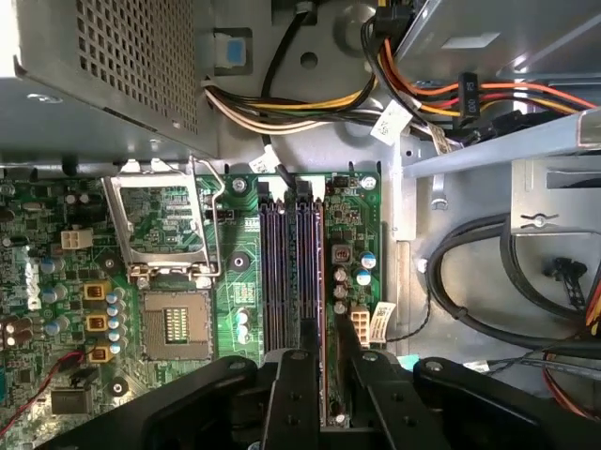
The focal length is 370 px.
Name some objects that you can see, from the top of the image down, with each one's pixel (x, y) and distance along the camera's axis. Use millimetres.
- black cable: [293, 29]; 208 mm
- black cable: [371, 49]; 154 mm
- orange wire: [388, 52]; 158 mm
- yellow wire: [341, 102]; 203 mm
- metal drive bracket: [550, 195]; 164 mm
- black cable: [478, 230]; 215 mm
- black cable: [508, 252]; 197 mm
- metal CPU socket bracket: [200, 266]; 207 mm
- green motherboard: [81, 340]; 216 mm
- black cable: [569, 368]; 209 mm
- orange wire: [562, 398]; 208 mm

